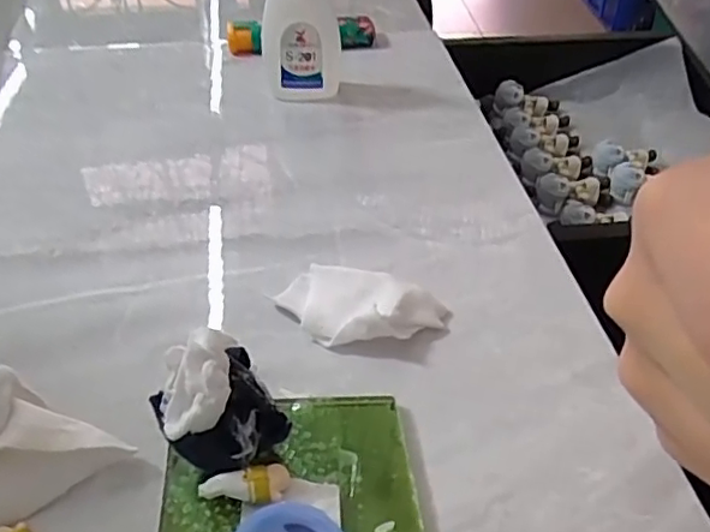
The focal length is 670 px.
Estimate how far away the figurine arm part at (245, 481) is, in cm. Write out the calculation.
Edge pixels: (198, 496), (291, 479)
True size ~ 2.3 cm
Size in pixels = sqrt((291 - 198)**2 + (496 - 479)**2) = 95 px
Distance = focal length * true size / size in pixels = 670 * 2.3 / 95 = 16.2 cm
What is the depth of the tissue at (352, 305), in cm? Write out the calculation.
Edge pixels: (272, 299), (449, 319)
True size ~ 5.8 cm
Size in pixels = sqrt((449 - 272)**2 + (319 - 299)**2) = 178 px
Distance = focal length * true size / size in pixels = 670 * 5.8 / 178 = 21.8 cm
